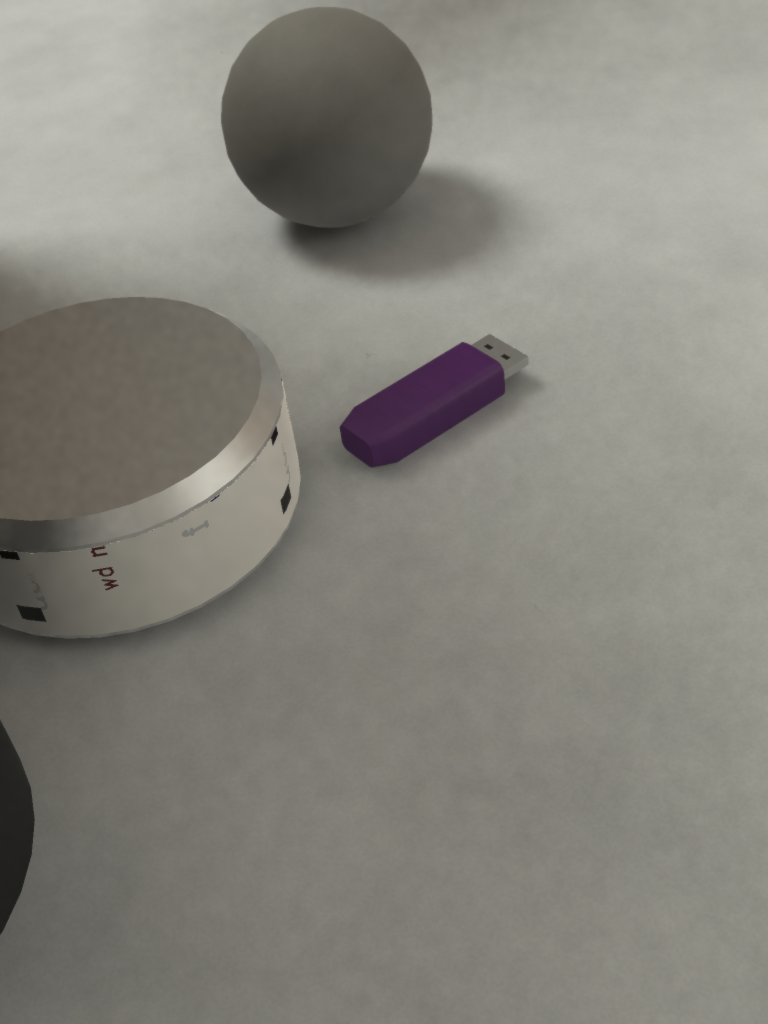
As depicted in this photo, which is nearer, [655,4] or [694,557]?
[694,557]

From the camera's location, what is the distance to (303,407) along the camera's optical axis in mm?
331

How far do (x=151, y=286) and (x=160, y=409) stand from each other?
0.364 feet

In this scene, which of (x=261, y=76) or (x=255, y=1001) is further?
(x=261, y=76)

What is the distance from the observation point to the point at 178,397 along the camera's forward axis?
11.09 inches

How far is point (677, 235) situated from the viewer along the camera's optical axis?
0.37m

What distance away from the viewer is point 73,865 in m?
0.24

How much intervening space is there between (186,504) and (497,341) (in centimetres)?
10.6

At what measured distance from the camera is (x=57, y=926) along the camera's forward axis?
231 millimetres

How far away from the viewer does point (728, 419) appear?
1.019ft

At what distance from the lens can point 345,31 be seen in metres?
0.35

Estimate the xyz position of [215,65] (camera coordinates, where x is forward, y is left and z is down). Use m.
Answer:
(0.484, 0.063, -0.166)

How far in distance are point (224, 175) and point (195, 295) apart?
6.8 cm

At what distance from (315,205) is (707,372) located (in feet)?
0.39

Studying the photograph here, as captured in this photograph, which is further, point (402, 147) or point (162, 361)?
point (402, 147)

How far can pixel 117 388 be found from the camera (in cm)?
28.6

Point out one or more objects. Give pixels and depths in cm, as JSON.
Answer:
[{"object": "ball", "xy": [326, 117], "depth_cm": 34.8}, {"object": "plug", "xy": [429, 401], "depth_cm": 31.1}]

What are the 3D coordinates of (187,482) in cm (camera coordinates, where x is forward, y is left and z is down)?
(26.2, 4.0, -0.6)
